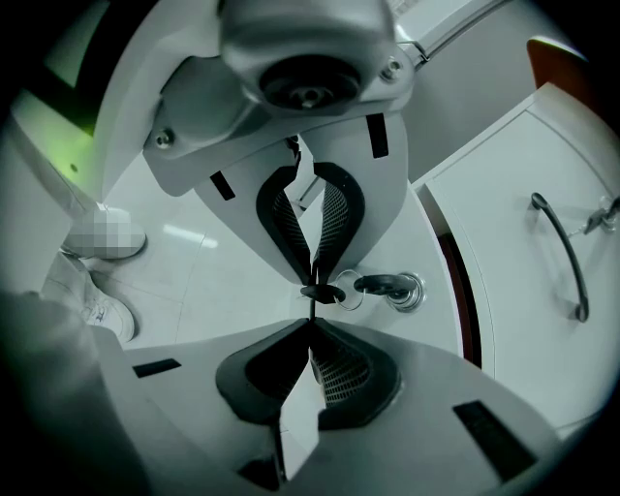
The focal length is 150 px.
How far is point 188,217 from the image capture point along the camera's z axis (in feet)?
1.418

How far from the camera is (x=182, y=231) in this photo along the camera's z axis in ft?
1.343

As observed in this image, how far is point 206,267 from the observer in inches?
17.01

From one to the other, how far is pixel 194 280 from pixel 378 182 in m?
0.544

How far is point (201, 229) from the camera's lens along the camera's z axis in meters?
0.454

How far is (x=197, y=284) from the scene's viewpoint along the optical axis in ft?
1.300

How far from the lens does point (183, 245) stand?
0.401 m

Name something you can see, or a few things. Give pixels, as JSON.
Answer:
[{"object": "black-headed key", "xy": [322, 292]}, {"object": "dark bow handle", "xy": [573, 256]}]

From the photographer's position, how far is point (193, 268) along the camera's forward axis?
1.317ft

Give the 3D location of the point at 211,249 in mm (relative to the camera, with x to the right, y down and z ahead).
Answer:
(-352, 5, 459)

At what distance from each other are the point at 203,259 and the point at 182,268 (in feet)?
0.255

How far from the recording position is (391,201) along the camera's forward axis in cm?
7.2

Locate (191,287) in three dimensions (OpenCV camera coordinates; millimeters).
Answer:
(-382, 125, 382)
